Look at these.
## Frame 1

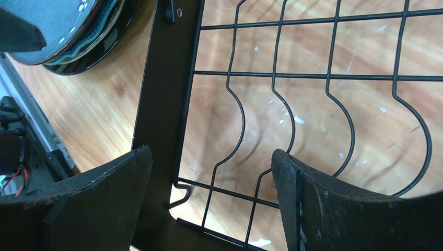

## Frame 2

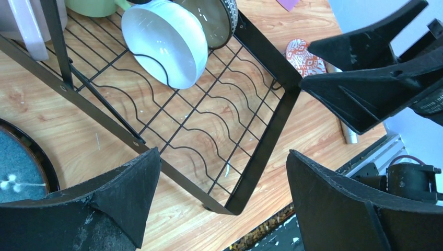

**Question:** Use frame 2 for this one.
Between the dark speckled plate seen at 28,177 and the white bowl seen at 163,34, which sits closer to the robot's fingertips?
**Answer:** the dark speckled plate

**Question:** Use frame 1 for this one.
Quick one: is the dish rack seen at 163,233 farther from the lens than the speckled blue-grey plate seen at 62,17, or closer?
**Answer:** closer

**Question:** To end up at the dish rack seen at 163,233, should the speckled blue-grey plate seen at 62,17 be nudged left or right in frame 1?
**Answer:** right

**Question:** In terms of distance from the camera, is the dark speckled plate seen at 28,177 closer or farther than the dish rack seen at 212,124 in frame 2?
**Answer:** closer

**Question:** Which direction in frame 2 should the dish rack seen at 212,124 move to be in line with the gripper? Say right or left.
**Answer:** right

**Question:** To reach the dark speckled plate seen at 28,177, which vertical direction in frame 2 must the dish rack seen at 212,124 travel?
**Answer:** down

